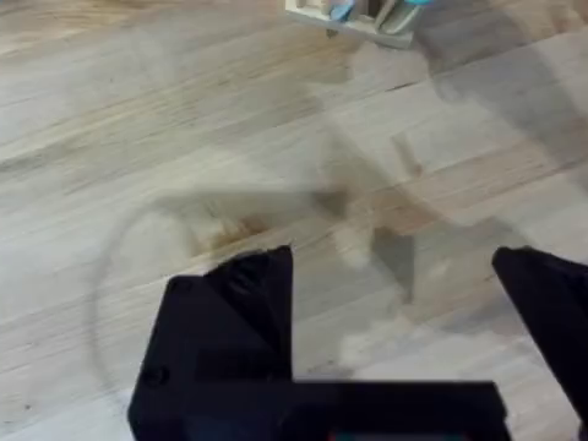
- Based on this photo, what's the distance between pixel (246,42) and pixel (440,255)? Give it in mm. Tell me briefly.
- The real-world distance between pixel (246,42) and pixel (440,255) is approximately 282mm.
- From this vantage point, how far off is pixel (92,317)? Give it in mm. Tell me briefly.
- The camera is separated from pixel (92,317) by 402mm.
- How far off is pixel (425,175) from whoever took this picture? Give it in mm. Tell me briefly.
- The camera sees pixel (425,175) at a depth of 447mm.
- Compute the norm of the vector from pixel (99,72) to pixel (397,22). Give it in mm. Tell me briefly.
- Straight-line distance, pixel (99,72) to pixel (397,22): 275mm.
- From where this photo was taken, how far away is pixel (99,72)? Give it in mm. Tell me briefly.
- The picture puts pixel (99,72) at a depth of 414mm.
